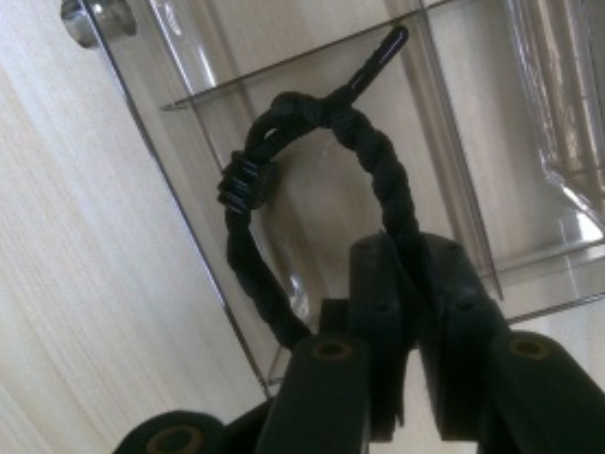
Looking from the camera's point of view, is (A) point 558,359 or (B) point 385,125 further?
(B) point 385,125

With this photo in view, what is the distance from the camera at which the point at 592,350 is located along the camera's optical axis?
145mm

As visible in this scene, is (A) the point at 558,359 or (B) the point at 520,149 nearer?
(A) the point at 558,359

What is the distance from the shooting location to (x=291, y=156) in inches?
5.41

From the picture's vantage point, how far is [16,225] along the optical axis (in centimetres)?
15.4

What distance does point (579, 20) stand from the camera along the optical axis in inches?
4.58

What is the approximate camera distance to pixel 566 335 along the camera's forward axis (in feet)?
0.474

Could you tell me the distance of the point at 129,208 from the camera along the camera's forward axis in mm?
148

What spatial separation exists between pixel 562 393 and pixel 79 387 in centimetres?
16.2

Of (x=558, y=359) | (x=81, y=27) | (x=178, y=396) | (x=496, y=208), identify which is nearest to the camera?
(x=558, y=359)

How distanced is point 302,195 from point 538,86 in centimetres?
7.2

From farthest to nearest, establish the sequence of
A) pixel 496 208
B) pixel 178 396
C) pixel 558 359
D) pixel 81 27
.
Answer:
pixel 178 396 → pixel 496 208 → pixel 81 27 → pixel 558 359

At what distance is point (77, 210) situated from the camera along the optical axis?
0.494 feet

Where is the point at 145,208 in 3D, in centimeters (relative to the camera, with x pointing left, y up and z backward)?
(4.6, 0.5, -14.8)

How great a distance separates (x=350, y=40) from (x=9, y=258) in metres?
0.123

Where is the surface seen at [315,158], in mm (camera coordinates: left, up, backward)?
(-4, 20, -137)

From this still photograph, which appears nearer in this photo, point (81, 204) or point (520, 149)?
point (520, 149)

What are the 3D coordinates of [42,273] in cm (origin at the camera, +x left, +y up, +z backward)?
(8.1, -1.5, -15.9)

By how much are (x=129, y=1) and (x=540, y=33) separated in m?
0.107

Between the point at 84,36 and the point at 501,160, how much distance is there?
0.109 metres

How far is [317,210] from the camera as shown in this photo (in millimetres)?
142

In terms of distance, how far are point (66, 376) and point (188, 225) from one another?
7.3 cm

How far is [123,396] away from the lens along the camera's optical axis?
6.73 inches
